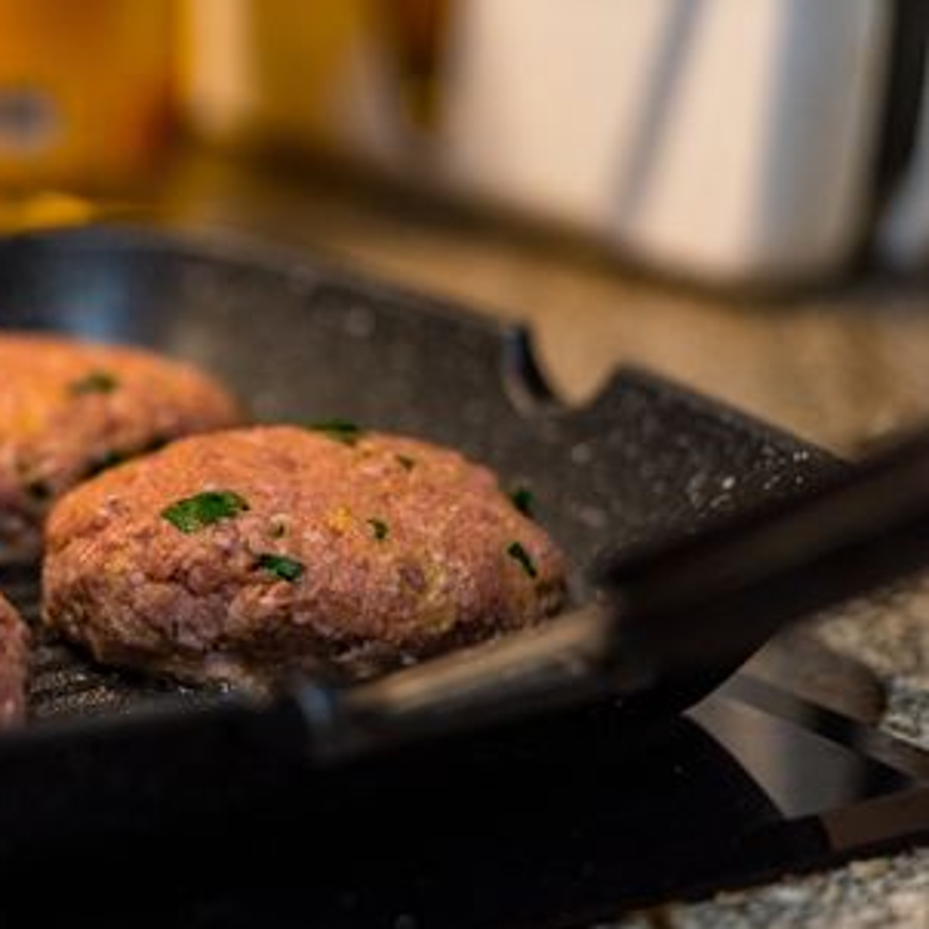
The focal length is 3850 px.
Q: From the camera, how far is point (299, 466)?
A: 28.9 inches
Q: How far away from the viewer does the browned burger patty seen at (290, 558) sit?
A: 27.9 inches
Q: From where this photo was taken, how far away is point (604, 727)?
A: 26.2 inches
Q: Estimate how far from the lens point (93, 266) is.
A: 35.1 inches
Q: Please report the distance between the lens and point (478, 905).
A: 25.2 inches
